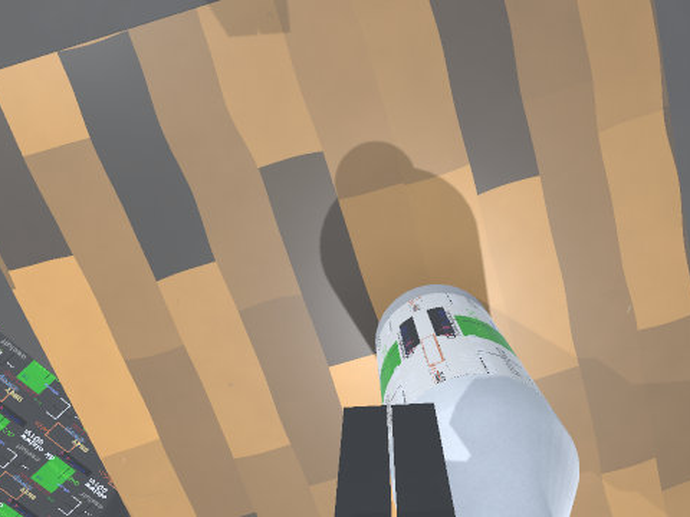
**Question:** How distant is the bottle @ column 476, row 405 from the surface at column 403, row 333?
**Answer:** About 8.2 cm

**Question:** Quick one: depth of the bottle @ column 476, row 405?
**Answer:** About 18.6 cm

**Question:** Need depth of the surface at column 548, row 152 from the camera.
**Answer:** About 28.8 cm

**Question:** How far off is the surface at column 403, row 333 from whoever took this picture?
**Answer:** About 26.5 cm

